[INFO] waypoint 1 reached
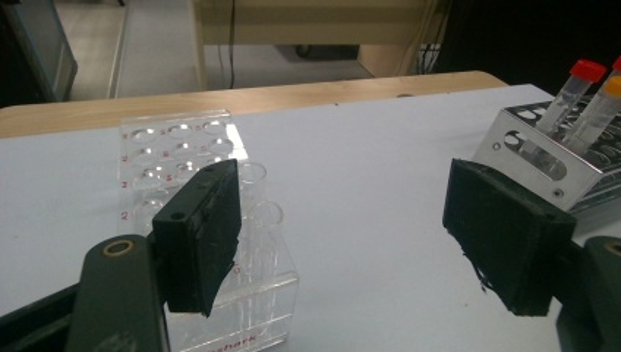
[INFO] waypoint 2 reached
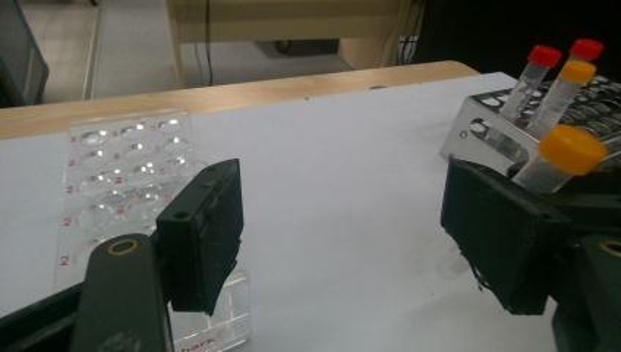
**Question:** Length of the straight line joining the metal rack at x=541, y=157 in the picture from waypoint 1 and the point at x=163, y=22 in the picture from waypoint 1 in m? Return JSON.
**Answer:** {"estimate_m": 2.855}

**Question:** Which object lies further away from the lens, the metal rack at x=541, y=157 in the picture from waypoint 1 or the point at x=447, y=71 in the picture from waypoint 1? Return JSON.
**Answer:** {"estimate": "point at x=447, y=71 in the picture from waypoint 1"}

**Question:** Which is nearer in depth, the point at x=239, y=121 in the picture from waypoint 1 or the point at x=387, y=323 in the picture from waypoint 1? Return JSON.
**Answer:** {"estimate": "point at x=387, y=323 in the picture from waypoint 1"}

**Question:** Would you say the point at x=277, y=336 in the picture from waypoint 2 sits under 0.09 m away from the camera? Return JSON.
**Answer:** {"estimate": false}

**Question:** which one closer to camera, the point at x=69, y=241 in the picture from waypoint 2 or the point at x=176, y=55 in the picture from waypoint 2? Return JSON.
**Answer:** {"estimate": "point at x=69, y=241 in the picture from waypoint 2"}

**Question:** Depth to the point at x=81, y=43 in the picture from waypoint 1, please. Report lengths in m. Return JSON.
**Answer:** {"estimate_m": 2.036}

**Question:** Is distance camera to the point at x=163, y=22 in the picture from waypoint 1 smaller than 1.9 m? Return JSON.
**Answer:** {"estimate": false}

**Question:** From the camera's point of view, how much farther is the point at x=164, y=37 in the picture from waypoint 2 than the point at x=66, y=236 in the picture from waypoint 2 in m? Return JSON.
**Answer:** {"estimate_m": 2.107}

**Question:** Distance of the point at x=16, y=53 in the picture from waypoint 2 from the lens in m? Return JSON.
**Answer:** {"estimate_m": 1.264}

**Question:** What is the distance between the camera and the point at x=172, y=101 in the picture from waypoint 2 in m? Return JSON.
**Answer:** {"estimate_m": 0.418}

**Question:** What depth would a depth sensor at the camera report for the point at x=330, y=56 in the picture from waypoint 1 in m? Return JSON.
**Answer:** {"estimate_m": 2.319}

